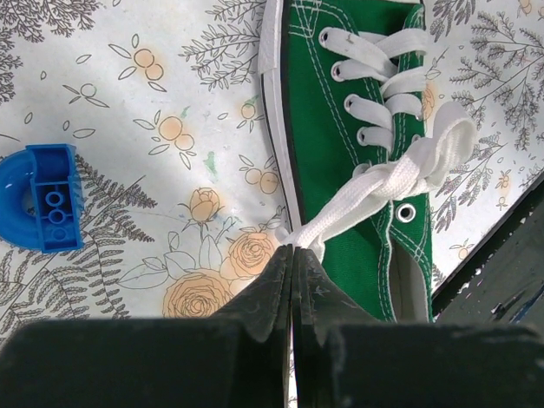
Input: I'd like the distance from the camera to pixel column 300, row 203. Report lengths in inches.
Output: 7.8 inches
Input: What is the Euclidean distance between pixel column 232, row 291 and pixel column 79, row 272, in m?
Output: 0.080 meters
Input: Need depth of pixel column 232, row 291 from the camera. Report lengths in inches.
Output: 8.6 inches
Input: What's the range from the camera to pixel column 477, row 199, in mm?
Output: 264 millimeters
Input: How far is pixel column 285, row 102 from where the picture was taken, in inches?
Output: 7.6 inches
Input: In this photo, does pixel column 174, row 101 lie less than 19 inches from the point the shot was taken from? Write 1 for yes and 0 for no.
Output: 1
